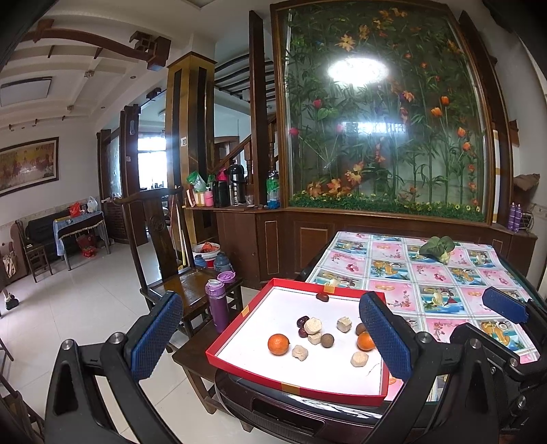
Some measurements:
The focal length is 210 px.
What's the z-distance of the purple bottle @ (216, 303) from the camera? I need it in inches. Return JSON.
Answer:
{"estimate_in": 26.2}
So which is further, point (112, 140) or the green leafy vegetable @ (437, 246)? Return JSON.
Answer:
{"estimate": "point (112, 140)"}
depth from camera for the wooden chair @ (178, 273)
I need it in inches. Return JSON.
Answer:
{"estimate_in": 45.1}
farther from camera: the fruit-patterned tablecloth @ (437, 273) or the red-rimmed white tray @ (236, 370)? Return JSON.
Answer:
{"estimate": "fruit-patterned tablecloth"}
